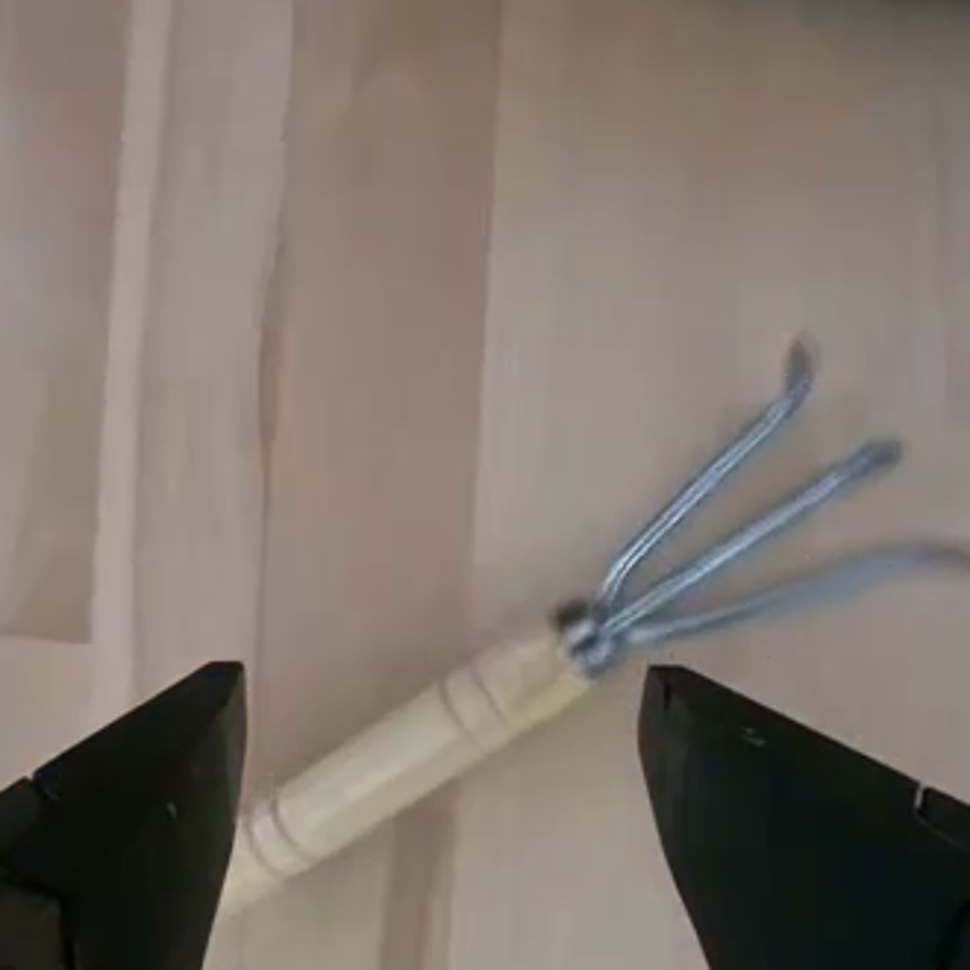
[request] I'm aiming for the little rake @ (504,695): left or right from here? Reply in plain English.
[reply] Relative to the gripper, the little rake @ (504,695) is on the right.
[request] Along the approach direction, how far is the little rake @ (504,695) past the fingertips? Reply in plain English.
[reply] Along the tool axis, the little rake @ (504,695) sits beyond the tool tip by 2.4in.
